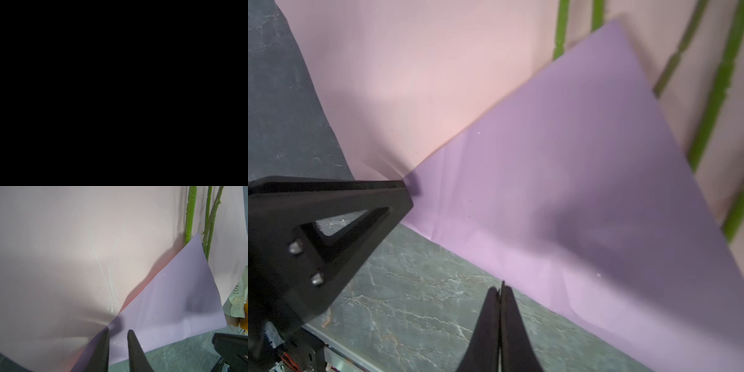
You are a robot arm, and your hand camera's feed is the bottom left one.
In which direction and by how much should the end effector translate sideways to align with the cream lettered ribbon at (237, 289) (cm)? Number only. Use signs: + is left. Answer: -35.0
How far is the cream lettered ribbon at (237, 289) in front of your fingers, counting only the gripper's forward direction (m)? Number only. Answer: 0.186
